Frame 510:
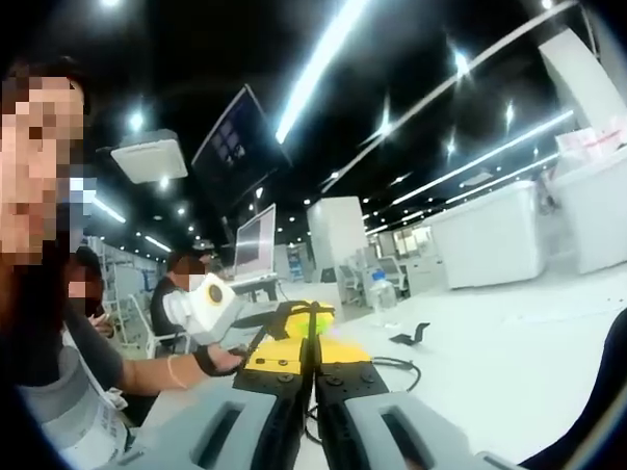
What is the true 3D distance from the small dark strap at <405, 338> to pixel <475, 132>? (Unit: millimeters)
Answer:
That's roughly 4442 mm.
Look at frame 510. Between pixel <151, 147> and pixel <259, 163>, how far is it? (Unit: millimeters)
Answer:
They're about 2221 mm apart.
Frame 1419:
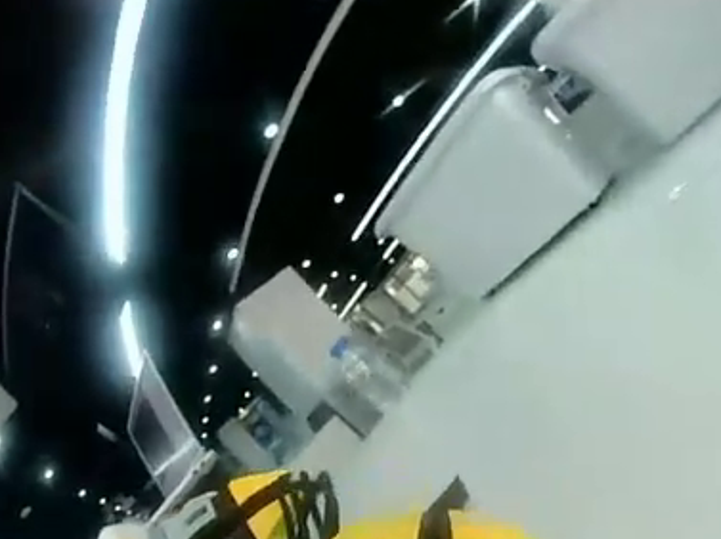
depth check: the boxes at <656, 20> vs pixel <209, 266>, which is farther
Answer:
Pixel <209, 266>, it's more distant.
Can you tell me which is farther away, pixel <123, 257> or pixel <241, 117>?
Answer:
Pixel <241, 117> is deeper.
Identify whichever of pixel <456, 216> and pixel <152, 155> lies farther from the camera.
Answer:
Pixel <152, 155> lies farther out.
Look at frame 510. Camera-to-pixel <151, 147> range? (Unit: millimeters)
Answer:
1923 mm, roughly.
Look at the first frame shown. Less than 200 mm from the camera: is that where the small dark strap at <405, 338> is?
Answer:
No
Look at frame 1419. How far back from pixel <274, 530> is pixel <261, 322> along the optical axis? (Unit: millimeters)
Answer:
Around 4850 mm deeper.
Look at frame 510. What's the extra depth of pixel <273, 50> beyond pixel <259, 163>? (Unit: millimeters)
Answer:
817 mm.
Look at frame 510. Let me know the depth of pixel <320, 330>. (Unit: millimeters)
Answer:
It's 207 mm away.
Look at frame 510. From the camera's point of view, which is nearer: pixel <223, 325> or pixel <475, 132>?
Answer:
Pixel <223, 325> is in front.
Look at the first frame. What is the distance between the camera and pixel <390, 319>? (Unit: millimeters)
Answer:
I'd say 554 mm.
